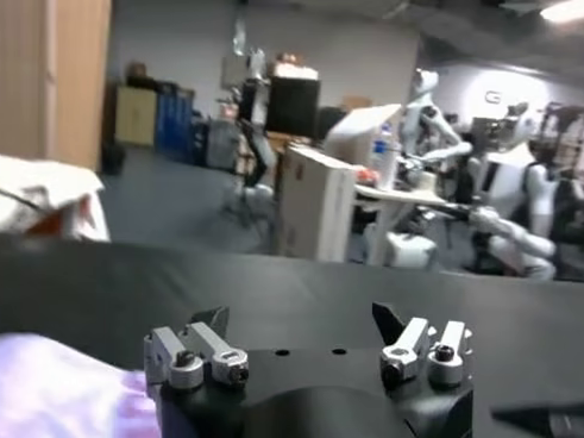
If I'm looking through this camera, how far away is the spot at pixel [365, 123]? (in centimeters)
268.6 cm from the camera.
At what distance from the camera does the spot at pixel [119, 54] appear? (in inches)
The depth is 268.7 in.
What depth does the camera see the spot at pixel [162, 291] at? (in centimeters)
Around 49.2 cm.
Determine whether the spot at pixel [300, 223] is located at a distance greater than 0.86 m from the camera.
Yes.
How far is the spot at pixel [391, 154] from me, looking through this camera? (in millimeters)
Around 1494 mm.
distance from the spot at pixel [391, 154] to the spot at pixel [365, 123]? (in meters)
1.266 m or so.
